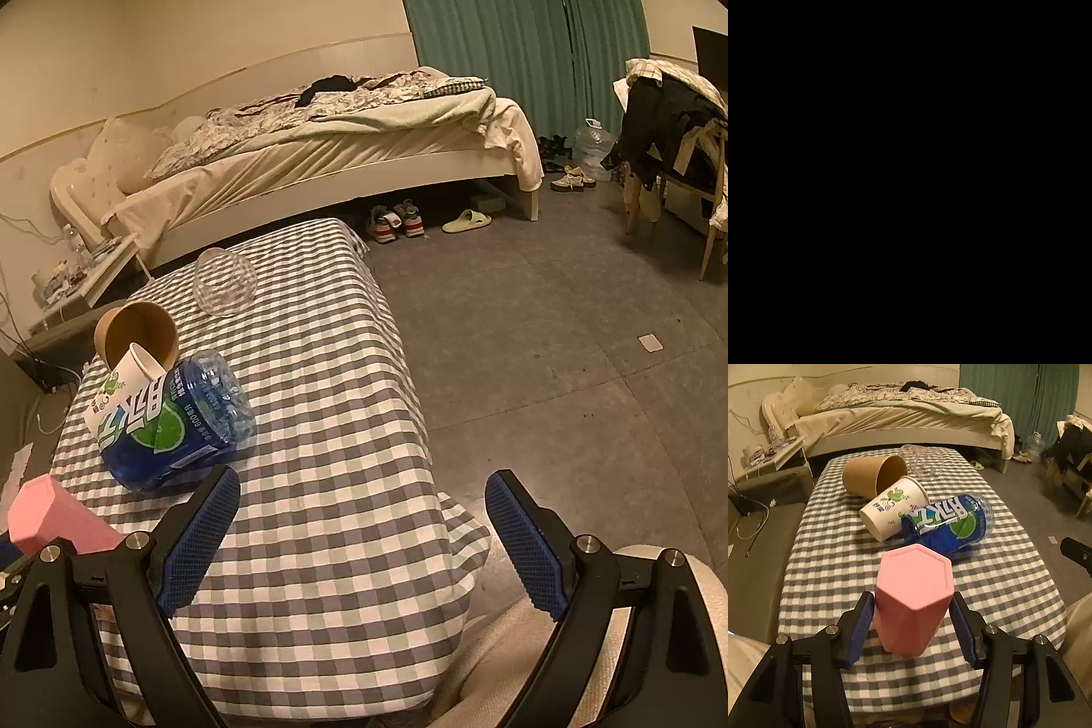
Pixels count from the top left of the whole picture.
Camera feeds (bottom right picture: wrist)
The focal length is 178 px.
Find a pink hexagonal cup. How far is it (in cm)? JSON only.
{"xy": [913, 598], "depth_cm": 9.6}
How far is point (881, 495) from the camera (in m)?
0.22
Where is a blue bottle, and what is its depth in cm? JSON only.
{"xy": [946, 524], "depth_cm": 18.5}
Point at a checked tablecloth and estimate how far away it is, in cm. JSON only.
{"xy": [1003, 583], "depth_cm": 20.9}
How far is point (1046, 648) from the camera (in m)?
0.05
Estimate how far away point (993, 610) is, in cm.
18.7
